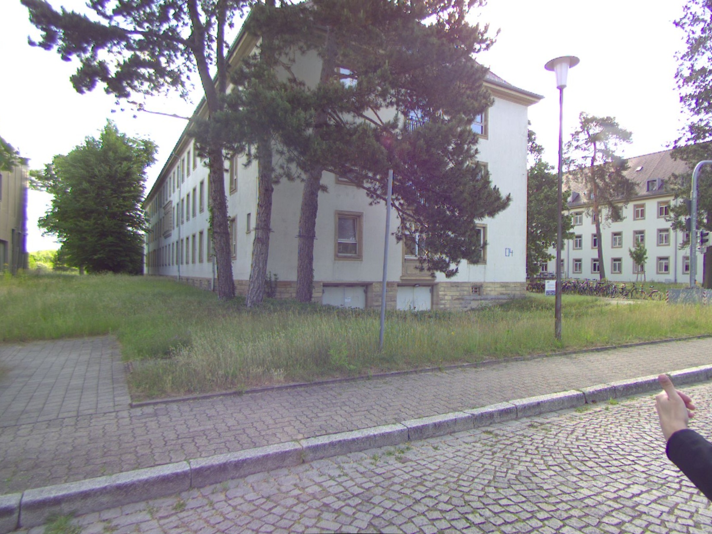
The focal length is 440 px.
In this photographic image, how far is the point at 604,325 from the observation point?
31.7ft

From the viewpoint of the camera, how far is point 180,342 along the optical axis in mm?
6899

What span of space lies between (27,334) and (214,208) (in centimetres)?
706

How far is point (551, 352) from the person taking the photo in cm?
780

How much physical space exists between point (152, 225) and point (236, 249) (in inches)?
1722

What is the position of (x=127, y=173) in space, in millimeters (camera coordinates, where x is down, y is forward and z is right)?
(-9339, 45569, -23646)

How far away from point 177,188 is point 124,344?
35.8 m

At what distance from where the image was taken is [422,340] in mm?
7468

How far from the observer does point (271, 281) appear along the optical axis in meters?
19.1

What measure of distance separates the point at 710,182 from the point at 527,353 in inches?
1313

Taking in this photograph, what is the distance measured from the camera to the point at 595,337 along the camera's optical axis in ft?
29.0

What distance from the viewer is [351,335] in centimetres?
689

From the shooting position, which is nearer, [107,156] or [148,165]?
[107,156]

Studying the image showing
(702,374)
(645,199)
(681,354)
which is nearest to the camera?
(702,374)

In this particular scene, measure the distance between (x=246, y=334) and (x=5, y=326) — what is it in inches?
215

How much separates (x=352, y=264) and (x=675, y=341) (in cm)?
1383

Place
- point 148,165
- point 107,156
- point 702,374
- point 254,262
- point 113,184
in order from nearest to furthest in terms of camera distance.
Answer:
point 702,374
point 254,262
point 107,156
point 113,184
point 148,165

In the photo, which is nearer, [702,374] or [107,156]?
[702,374]

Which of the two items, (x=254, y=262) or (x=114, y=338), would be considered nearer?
(x=114, y=338)

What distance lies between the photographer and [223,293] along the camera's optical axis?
49.8 feet

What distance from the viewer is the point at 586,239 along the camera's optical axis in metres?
65.5

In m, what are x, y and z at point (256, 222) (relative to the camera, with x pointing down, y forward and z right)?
(-1.32, 13.60, -3.10)

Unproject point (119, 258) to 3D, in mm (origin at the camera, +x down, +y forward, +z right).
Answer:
(-854, 44768, -24161)
